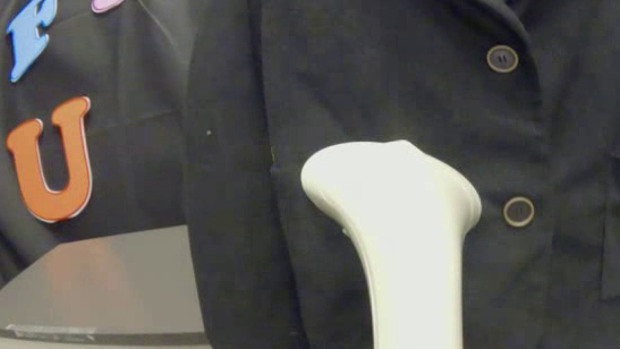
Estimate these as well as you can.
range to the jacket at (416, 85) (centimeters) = 22.8
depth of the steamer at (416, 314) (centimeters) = 10.8
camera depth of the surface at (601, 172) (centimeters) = 22.2
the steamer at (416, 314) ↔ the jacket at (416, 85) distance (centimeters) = 17.4
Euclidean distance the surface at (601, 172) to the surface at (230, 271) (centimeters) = 29.5
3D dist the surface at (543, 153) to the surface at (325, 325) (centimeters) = 20.6
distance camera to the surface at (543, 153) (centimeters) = 21.6
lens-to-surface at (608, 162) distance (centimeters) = 22.1
